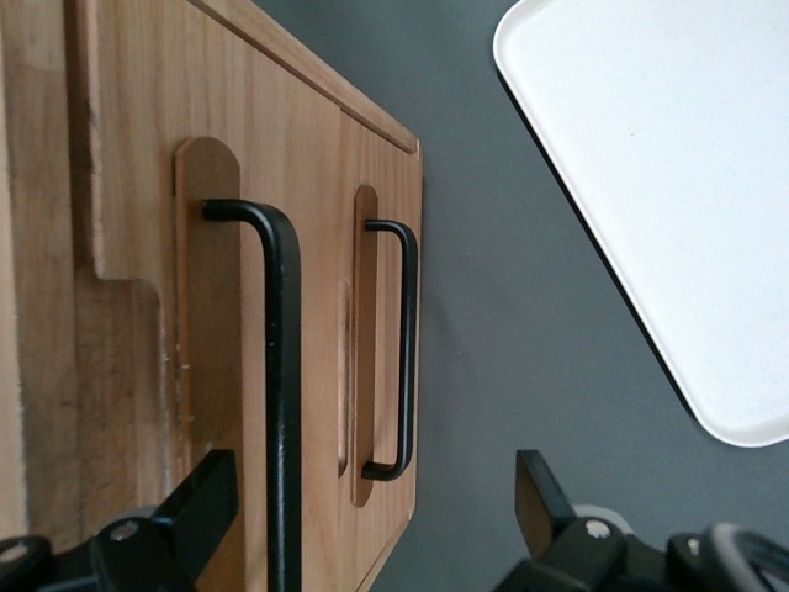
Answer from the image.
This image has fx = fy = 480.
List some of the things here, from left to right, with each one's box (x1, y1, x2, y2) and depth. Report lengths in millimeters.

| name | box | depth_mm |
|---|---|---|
| wooden cabinet | [0, 0, 422, 591] | 135 |
| white tray | [494, 0, 789, 446] | 358 |

